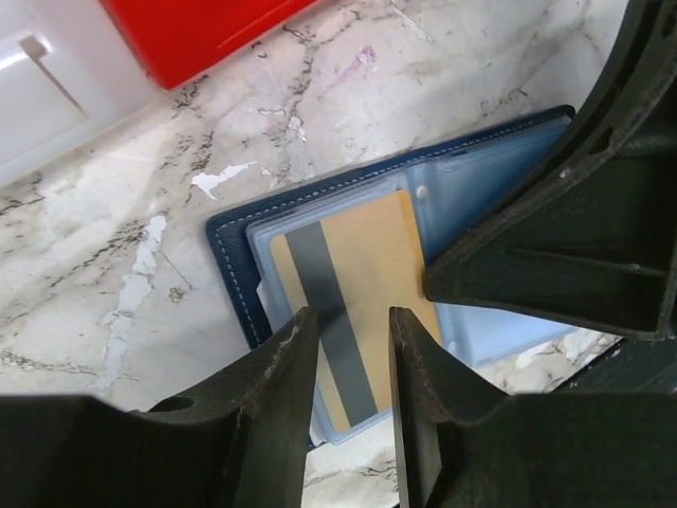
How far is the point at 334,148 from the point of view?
0.163 m

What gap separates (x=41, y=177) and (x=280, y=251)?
70mm

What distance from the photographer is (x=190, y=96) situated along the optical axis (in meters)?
0.143

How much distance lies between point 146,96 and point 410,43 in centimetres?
9.6

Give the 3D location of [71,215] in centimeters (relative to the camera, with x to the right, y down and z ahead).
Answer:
(-7.7, -1.1, 14.0)

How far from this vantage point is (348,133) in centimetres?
16.4

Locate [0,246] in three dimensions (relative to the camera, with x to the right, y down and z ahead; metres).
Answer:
(-0.094, -0.002, 0.136)

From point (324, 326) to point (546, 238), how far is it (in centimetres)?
8.3

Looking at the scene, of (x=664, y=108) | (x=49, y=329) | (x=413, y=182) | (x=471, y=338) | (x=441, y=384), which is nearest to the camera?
(x=441, y=384)

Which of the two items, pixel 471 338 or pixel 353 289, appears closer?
pixel 353 289

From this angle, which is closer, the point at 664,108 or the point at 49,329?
the point at 664,108

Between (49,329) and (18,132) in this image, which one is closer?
(18,132)

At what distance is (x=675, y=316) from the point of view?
131 mm

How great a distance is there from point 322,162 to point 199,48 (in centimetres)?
6.2

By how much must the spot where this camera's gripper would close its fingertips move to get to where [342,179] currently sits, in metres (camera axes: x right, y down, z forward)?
(-0.004, -0.047, 0.016)

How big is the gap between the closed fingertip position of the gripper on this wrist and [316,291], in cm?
2.1

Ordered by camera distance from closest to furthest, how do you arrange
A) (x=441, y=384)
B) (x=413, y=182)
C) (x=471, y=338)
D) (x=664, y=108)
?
(x=441, y=384)
(x=664, y=108)
(x=413, y=182)
(x=471, y=338)

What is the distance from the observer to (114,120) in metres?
0.111

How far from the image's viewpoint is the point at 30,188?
0.442 ft

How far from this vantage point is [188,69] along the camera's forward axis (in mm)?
112

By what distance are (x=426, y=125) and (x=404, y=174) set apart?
0.023 m

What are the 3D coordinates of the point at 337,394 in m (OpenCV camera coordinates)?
(0.000, 0.054, 0.177)

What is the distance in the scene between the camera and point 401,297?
177 mm

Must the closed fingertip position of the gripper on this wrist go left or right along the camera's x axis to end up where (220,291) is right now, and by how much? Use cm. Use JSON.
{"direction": "left", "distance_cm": 4.6}

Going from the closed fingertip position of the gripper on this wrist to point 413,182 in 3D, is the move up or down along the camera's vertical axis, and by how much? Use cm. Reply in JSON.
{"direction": "up", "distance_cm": 4.7}

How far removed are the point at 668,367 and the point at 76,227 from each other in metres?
0.332

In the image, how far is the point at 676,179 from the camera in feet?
0.399
